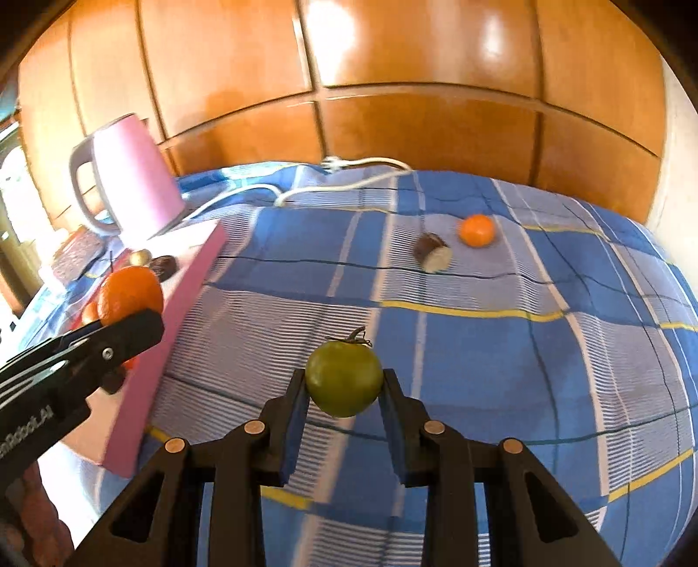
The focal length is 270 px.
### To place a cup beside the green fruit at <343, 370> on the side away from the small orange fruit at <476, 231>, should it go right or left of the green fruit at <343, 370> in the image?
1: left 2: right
1: left

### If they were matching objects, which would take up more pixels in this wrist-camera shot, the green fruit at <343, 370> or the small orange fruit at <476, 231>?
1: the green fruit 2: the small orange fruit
1: the green fruit

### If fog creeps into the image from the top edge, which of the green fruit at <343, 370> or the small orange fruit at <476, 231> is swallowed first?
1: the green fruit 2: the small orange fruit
2: the small orange fruit

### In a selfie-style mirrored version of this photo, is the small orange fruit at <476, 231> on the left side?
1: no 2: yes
2: yes

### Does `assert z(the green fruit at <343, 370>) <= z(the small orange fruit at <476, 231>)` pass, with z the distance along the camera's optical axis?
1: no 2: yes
2: yes

